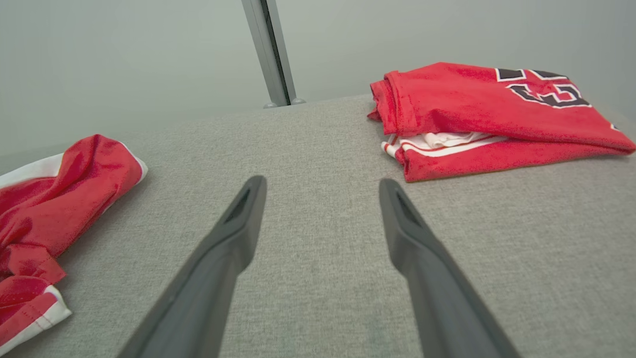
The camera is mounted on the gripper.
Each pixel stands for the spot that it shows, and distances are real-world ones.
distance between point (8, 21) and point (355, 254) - 899mm
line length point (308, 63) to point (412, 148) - 479mm
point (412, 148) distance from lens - 243mm
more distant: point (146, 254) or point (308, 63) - Point (308, 63)
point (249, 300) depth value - 182mm
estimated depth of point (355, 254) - 193mm
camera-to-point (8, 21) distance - 593mm
